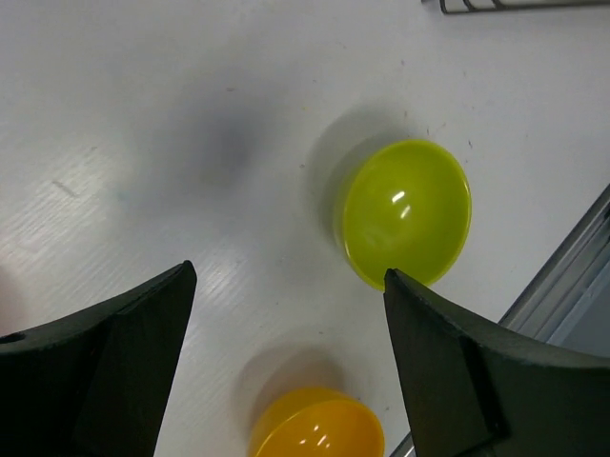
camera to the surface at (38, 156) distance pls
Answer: 8.9 inches
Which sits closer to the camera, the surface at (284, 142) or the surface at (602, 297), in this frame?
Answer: the surface at (284, 142)
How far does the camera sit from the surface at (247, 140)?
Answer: 10.7 inches
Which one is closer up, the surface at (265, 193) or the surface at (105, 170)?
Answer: the surface at (105, 170)
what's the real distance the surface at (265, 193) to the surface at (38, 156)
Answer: 5.8 inches
